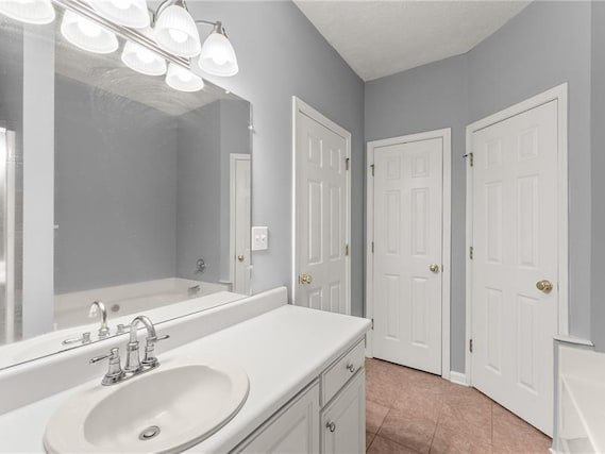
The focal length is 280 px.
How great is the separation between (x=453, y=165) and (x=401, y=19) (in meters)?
1.13

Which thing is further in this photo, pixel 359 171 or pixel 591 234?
pixel 359 171

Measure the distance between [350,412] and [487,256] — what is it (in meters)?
1.57

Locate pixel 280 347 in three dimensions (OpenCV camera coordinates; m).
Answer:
(-0.08, 0.44, 1.04)

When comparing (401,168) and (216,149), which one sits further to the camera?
(401,168)

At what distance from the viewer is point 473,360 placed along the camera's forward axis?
2.19m

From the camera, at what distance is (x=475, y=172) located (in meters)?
2.17

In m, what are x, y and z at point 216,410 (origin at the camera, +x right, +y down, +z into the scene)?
(-0.20, 0.44, 0.68)

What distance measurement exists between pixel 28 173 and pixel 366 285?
2.47m

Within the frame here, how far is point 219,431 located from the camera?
0.61 metres

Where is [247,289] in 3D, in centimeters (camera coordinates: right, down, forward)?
(-27, 31, 143)

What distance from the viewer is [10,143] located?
29.4 inches

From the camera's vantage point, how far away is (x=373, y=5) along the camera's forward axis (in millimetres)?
1813

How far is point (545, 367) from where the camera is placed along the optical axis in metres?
1.70

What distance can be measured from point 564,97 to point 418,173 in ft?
3.40

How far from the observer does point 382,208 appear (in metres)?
2.63

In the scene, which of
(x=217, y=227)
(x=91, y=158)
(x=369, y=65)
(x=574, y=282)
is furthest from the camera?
(x=369, y=65)

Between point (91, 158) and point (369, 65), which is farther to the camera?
point (369, 65)

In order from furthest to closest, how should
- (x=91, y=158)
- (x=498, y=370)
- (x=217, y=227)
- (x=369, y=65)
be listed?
(x=369, y=65)
(x=498, y=370)
(x=217, y=227)
(x=91, y=158)

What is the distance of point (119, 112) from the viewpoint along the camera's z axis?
97 centimetres

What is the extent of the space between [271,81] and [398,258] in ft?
5.87

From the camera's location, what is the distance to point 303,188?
188 centimetres

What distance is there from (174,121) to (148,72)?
18 centimetres
